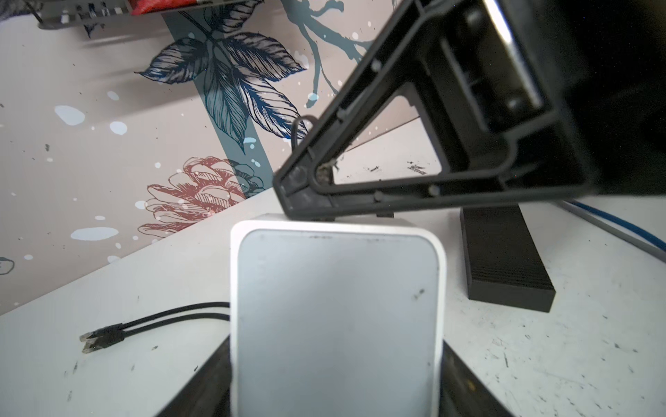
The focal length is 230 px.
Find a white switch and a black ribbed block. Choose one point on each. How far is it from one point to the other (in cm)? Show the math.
White switch: at (335, 307), depth ≈ 7.4 cm
Black ribbed block: at (504, 260), depth ≈ 24.3 cm
Difference in the image plane ≈ 18.1 cm
Depth difference = 24.3 - 7.4 = 16.9 cm
Total distance = √(difference in the image plane² + depth difference²) = √(18.1² + 16.9²) = 24.8 cm
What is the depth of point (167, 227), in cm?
51.6
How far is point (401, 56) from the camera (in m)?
0.065
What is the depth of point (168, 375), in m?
0.247
